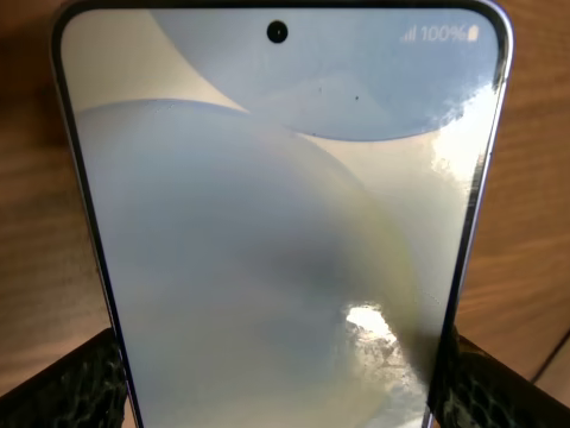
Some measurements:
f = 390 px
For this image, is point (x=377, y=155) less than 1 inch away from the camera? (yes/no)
no

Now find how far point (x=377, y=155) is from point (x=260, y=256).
approx. 1.2 inches

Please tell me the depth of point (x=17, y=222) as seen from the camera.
approx. 4.9 inches

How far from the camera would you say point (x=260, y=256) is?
approx. 3.0 inches

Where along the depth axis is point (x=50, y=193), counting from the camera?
approx. 4.9 inches

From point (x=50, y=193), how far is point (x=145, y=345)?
approx. 2.8 inches

